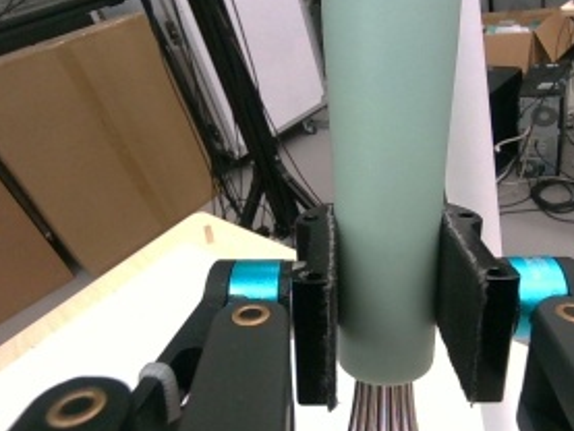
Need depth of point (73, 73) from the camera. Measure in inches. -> Looks like 73.5 inches.
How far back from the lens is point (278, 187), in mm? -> Roughly 1678 millimetres from the viewpoint.
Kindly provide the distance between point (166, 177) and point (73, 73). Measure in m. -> Close to 0.572 metres.
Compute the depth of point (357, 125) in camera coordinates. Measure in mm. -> 85 millimetres.
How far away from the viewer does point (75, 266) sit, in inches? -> I'd say 86.3 inches.
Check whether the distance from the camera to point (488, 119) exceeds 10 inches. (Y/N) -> N.
